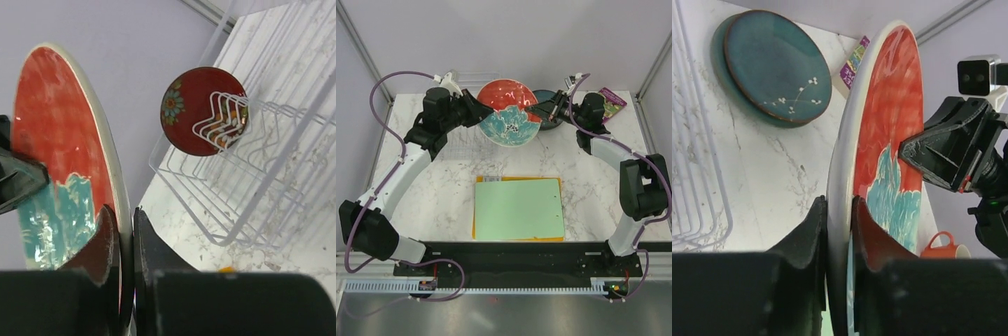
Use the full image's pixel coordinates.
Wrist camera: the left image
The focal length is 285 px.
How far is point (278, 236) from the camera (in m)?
0.377
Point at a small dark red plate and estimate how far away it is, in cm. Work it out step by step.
Position in the image: (194, 109)
Opposite edges: (204, 67), (204, 156)
Size in pixels = 156 - 67 = 89 px
Physical size ~ 15.9 cm
Distance = focal length * physical size / size in pixels = 285 * 15.9 / 89 = 50.9 cm
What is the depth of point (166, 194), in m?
0.707
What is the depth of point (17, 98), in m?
0.237
